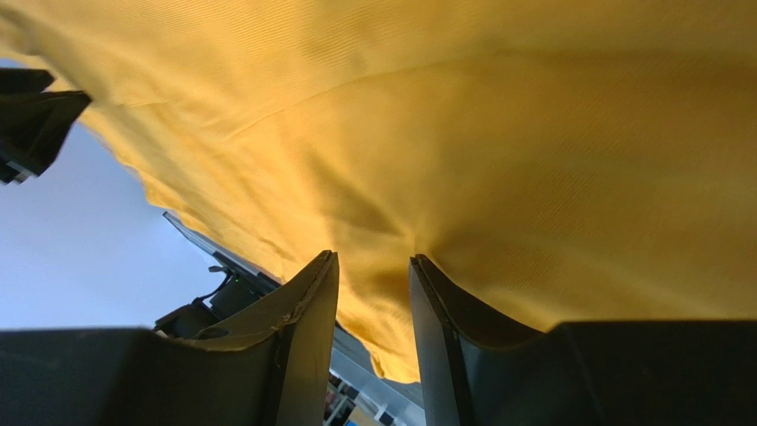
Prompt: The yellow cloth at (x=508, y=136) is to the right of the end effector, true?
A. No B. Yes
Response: B.

